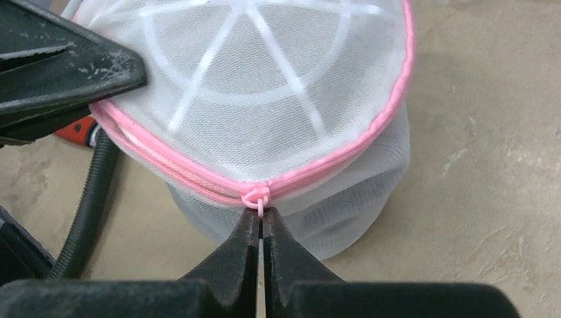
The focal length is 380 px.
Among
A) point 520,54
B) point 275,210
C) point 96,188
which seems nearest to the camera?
point 275,210

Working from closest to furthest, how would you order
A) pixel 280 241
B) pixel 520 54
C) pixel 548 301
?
pixel 280 241
pixel 548 301
pixel 520 54

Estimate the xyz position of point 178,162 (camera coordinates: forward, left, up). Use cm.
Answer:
(14.4, 4.0, -0.1)

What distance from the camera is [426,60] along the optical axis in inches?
11.10

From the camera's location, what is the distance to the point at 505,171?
0.23 m

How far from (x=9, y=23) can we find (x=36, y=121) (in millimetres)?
43

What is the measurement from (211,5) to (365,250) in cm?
18.0

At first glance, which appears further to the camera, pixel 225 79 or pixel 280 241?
pixel 225 79

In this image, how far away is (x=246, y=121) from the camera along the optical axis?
0.475 ft

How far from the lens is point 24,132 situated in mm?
179

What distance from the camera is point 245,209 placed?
139mm

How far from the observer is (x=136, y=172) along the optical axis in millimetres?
381

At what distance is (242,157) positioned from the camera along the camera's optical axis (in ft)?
0.47

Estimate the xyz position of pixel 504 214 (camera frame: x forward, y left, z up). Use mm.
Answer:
(224, -133, -33)

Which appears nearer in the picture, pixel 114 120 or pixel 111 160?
pixel 114 120

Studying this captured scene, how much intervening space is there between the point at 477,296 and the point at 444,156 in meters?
0.24

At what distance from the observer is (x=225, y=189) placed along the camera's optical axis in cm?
14.2

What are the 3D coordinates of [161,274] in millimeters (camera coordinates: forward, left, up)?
(322, 106, -102)

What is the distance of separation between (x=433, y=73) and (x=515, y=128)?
0.07 metres

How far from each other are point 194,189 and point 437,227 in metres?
0.17

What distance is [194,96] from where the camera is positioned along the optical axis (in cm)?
15.0

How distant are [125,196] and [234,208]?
0.27m

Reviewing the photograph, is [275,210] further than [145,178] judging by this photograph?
No
